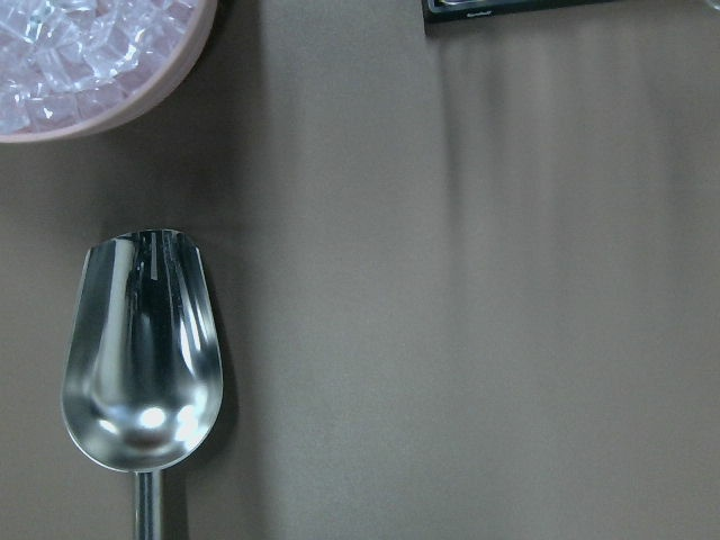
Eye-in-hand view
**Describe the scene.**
A shiny metal scoop lies on a plain grey-brown surface at the left. Above it, partly cut off by the corner, is a pale pink round container full of clear cubes that look like ice. Part of a black-edged object shows at the top, and the rest of the surface is mostly empty.

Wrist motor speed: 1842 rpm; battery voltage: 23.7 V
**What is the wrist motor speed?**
The wrist motor speed is 1842 rpm.

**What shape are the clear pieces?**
They are roughly cube-shaped.

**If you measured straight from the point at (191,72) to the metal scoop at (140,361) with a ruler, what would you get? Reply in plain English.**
Approximately 0.186 metres.

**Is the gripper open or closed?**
I can't tell, because no gripper fingers are clearly visible in the photo.

